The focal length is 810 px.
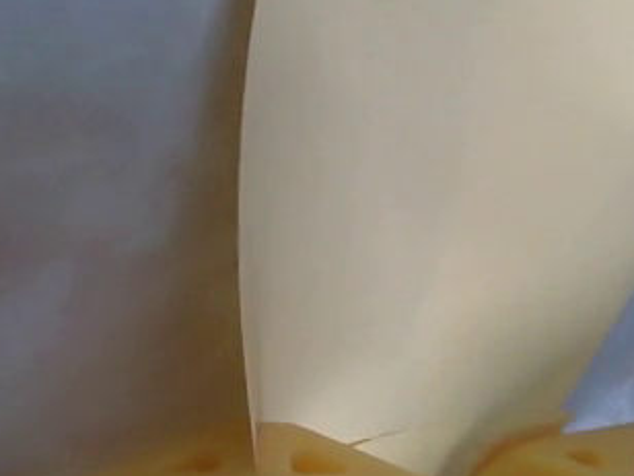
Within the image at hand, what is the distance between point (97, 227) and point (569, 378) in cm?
14.7

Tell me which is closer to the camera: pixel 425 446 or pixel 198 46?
pixel 198 46

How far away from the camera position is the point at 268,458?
82 mm

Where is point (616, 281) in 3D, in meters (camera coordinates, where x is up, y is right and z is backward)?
(-0.009, 0.063, -0.178)

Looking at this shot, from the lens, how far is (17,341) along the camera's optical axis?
0.235ft

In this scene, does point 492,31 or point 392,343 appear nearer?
point 492,31

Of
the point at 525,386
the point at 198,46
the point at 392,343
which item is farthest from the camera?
the point at 525,386

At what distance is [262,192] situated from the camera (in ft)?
0.273

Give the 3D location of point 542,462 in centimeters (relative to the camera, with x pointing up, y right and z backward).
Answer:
(-3.6, 3.6, -13.8)

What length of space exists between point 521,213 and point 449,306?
0.72 inches

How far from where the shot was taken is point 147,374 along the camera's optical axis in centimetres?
8.7

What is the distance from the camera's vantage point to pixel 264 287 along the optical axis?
91 mm

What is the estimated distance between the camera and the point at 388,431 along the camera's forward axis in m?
0.134

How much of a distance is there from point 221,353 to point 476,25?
0.157ft

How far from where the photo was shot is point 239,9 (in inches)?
2.71

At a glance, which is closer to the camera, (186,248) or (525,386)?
(186,248)

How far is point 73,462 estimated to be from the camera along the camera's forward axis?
0.283 feet

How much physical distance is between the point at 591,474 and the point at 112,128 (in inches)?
3.95

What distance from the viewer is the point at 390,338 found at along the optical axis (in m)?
0.118

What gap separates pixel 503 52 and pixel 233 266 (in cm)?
4.4

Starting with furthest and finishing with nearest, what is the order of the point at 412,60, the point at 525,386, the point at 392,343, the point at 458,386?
the point at 525,386
the point at 458,386
the point at 392,343
the point at 412,60

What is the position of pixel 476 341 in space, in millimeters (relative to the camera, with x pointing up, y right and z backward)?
(-17, 27, -141)

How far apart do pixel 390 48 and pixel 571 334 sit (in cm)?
10.7
